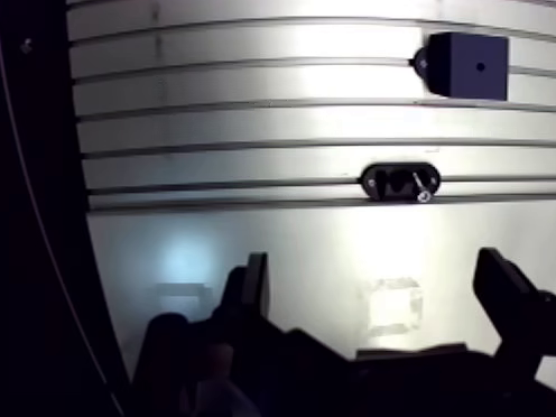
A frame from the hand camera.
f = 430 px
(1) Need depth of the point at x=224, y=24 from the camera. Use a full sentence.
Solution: From the lens, the point at x=224, y=24 is about 18.8 in away.
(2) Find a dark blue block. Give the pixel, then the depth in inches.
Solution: x=465, y=80, 16.6 in
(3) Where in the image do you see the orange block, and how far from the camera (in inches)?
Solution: I don't see the orange block anywhere in the frame.
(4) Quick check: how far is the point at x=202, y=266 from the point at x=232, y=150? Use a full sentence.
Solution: The point at x=202, y=266 and the point at x=232, y=150 sit about 6.3 in from each other.
